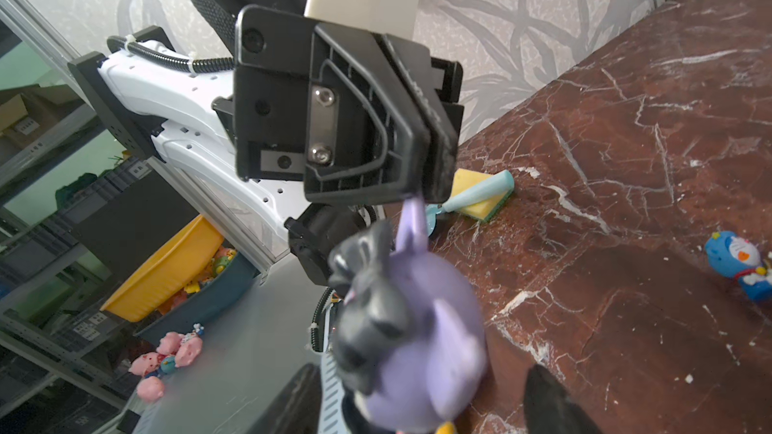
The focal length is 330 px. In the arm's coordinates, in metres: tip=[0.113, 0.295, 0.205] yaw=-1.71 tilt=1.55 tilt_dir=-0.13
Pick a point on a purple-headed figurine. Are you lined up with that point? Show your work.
Purple-headed figurine: pixel (393, 386)
Going straight down, the gripper lands at: (414, 378)
Gap right in the picture: about 0.012 m (measured parallel to the ground, though from here the point appears left of the landing spot)
Gap up in the picture: about -0.022 m
Picture right, in the arm's axes = (cos(yaw), sin(yaw)) = (cos(-1.71), sin(-1.71)) = (-0.139, -0.990)
Picture up, in the arm's axes = (-sin(yaw), cos(yaw)) = (0.990, -0.139)
Move = gap right * picture right + gap up * picture up = 0.012 * (-0.139, -0.990) + (-0.022) * (0.990, -0.139) = (-0.023, -0.009) m
Goal = tip + move = (0.113, 0.295) + (-0.023, -0.009) = (0.090, 0.286) m
Length of the move = sqrt((-0.023)^2 + (-0.009)^2) = 0.025 m
Lined up (within 0.02 m)? 0.025 >= 0.02, so no
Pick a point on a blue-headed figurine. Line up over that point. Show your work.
Blue-headed figurine: pixel (732, 254)
Going straight down, the gripper lands at: (414, 378)
Gap right in the picture: about 0.167 m
Gap up in the picture: about 0.126 m
Picture right, in the arm's axes = (cos(yaw), sin(yaw)) = (cos(-1.71), sin(-1.71)) = (-0.139, -0.990)
Picture up, in the arm's axes = (-sin(yaw), cos(yaw)) = (0.990, -0.139)
Move = gap right * picture right + gap up * picture up = 0.167 * (-0.139, -0.990) + 0.126 * (0.990, -0.139) = (0.102, -0.183) m
Goal = tip + move = (0.113, 0.295) + (0.102, -0.183) = (0.215, 0.112) m
Length of the move = sqrt(0.102^2 + (-0.183)^2) = 0.210 m
Lined up already (within 0.02 m)? 0.210 >= 0.02, so no
